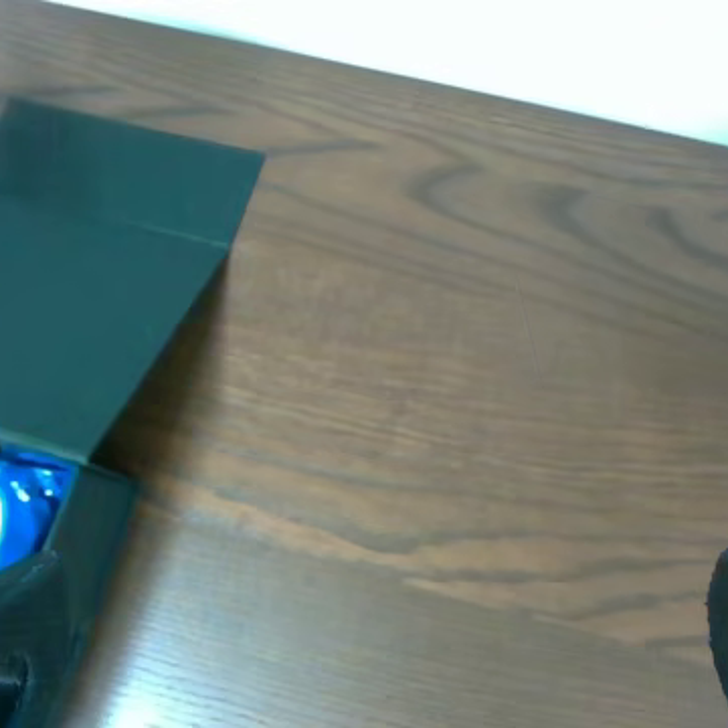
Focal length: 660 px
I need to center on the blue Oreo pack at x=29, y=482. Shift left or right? To center on the blue Oreo pack at x=29, y=482, the arm must translate left.
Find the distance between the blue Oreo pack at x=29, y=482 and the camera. The distance between the lens and the blue Oreo pack at x=29, y=482 is 32.8 centimetres.
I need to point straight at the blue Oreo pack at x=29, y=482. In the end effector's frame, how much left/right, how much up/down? To center the blue Oreo pack at x=29, y=482 on the tool axis, the gripper moves 17.8 centimetres to the left and 12.1 centimetres down.
